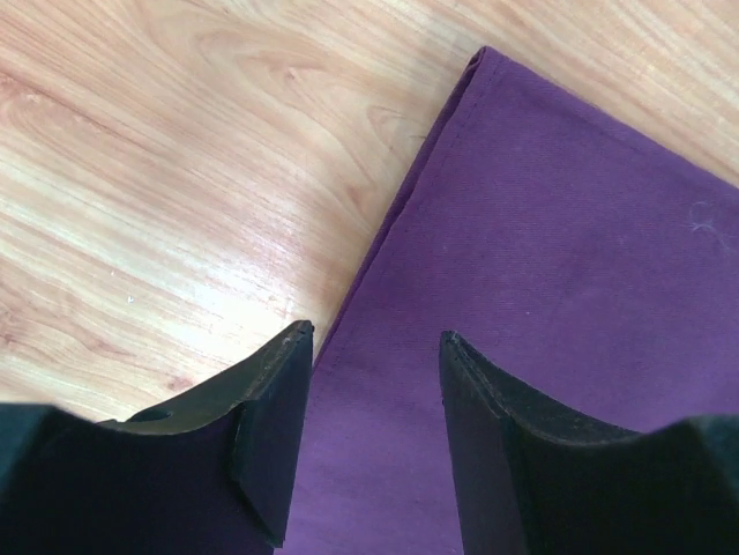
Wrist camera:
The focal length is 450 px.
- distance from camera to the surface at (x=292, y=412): 119 millimetres.
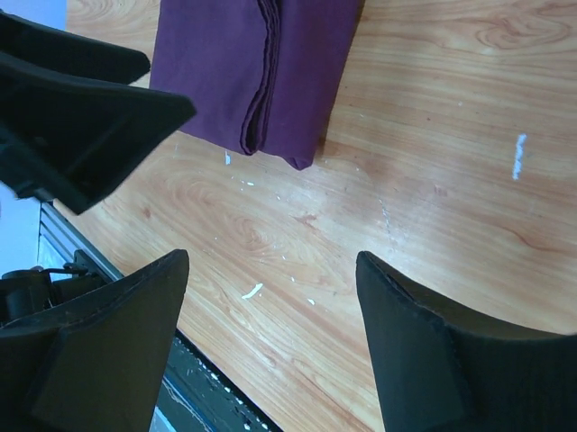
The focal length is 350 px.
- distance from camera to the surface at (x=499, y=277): 212 millimetres.
